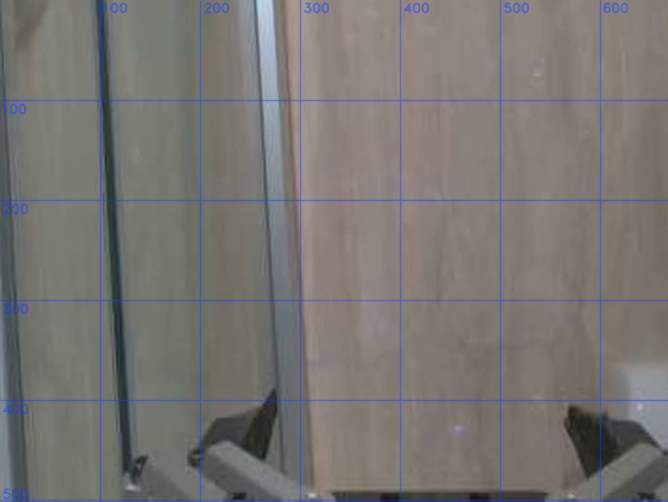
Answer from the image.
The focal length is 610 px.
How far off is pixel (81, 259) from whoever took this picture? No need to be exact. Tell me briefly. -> Around 36 cm.
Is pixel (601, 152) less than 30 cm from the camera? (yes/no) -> no
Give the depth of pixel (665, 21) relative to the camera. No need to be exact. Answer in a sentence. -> That's 67 cm.
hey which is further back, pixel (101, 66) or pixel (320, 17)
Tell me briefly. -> Pixel (320, 17), I'd say.
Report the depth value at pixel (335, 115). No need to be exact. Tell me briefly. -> 73 cm or so.
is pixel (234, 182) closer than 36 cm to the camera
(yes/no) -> no
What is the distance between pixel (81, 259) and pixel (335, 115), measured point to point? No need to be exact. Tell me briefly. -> Approximately 42 cm.
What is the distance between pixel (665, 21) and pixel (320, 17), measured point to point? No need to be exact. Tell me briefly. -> approx 42 cm
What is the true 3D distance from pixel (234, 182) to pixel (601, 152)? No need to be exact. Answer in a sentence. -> I get 42 cm.
